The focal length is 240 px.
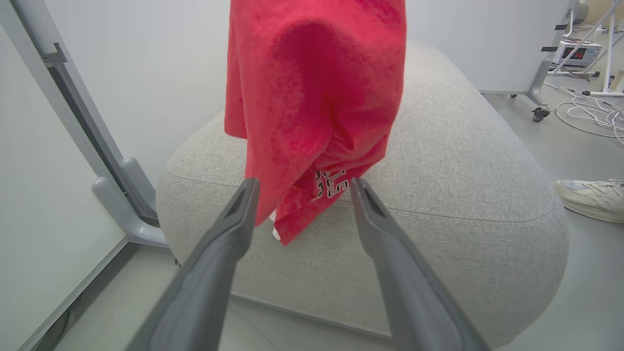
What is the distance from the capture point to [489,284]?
0.236 metres

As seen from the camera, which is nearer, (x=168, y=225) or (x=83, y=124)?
(x=168, y=225)

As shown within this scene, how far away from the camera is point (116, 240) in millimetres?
560

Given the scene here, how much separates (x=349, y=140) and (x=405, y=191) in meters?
0.149

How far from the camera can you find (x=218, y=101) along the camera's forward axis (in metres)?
0.897

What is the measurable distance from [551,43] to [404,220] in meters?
1.400

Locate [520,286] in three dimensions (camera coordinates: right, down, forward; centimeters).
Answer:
(21.3, 12.2, 23.2)

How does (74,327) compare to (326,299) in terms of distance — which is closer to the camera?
(326,299)

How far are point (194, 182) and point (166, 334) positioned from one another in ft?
0.996

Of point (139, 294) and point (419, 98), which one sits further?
point (139, 294)

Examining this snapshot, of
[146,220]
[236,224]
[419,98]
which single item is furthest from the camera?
[146,220]

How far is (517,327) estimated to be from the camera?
26.4cm

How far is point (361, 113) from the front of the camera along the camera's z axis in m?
0.129

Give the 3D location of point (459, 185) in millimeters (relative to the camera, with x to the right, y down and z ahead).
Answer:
(159, 20, 253)

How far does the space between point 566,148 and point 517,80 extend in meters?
0.409

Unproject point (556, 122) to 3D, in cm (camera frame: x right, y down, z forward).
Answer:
(121.9, -22.3, 112.8)

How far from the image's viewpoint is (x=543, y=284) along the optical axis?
9.15 inches

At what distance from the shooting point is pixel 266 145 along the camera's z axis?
13.0 cm

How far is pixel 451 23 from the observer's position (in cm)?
106.3

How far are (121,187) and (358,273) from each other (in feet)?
2.002

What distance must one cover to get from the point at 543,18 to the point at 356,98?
143.4cm

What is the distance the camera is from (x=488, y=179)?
25.5 cm

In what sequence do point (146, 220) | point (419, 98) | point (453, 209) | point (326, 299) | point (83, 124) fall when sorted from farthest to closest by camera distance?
1. point (146, 220)
2. point (83, 124)
3. point (419, 98)
4. point (326, 299)
5. point (453, 209)
